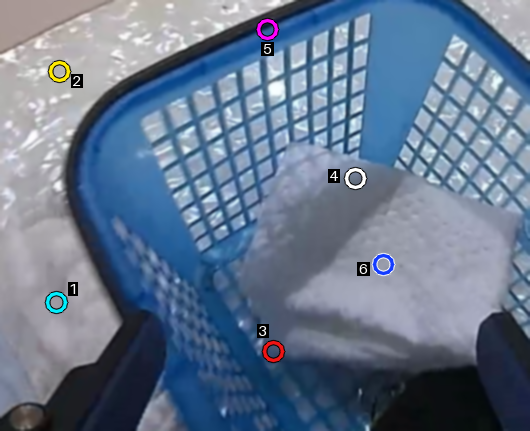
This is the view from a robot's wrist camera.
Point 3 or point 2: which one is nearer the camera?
point 3

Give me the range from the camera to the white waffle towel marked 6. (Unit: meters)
0.222 meters

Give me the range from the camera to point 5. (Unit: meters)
0.188 meters

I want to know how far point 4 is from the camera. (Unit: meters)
0.239 meters

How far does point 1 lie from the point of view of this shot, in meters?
0.256 meters

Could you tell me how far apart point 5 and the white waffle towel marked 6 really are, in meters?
0.115 meters

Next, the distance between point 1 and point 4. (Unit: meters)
0.174 meters

